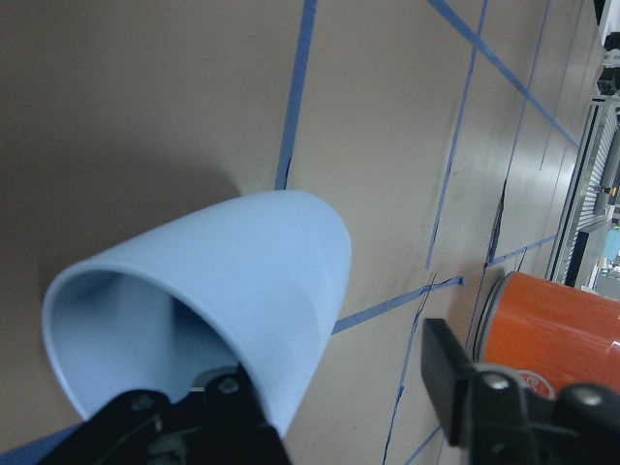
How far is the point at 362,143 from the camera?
0.298 metres

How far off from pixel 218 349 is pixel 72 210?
76 mm

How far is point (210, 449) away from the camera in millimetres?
90

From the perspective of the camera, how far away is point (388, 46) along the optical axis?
299 millimetres

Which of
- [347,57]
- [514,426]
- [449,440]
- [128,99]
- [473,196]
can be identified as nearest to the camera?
[514,426]

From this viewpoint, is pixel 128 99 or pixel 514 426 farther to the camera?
pixel 128 99

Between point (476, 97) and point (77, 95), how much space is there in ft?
1.316

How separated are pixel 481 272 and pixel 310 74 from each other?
1.519ft

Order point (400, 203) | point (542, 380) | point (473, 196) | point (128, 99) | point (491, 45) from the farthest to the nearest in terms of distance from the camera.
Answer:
point (542, 380) > point (473, 196) > point (491, 45) > point (400, 203) > point (128, 99)

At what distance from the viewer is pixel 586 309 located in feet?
1.964

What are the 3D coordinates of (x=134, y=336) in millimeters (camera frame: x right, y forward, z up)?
(-66, 164, -38)

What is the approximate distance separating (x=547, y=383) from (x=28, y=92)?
0.640m

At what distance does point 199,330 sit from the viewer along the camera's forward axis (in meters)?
0.181

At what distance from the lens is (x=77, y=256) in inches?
6.21

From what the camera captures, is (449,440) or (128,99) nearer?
(449,440)

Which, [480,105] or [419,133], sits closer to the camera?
[419,133]

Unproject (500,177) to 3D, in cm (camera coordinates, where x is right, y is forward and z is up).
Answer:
(24.7, 59.4, 7.1)

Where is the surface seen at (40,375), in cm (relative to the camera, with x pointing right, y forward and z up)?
(-9.6, 15.6, -5.0)

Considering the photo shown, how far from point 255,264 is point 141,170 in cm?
6.5

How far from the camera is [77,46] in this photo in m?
0.144

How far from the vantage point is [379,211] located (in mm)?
337

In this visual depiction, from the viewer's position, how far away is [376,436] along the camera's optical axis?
42.8cm

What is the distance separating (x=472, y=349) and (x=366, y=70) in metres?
0.505
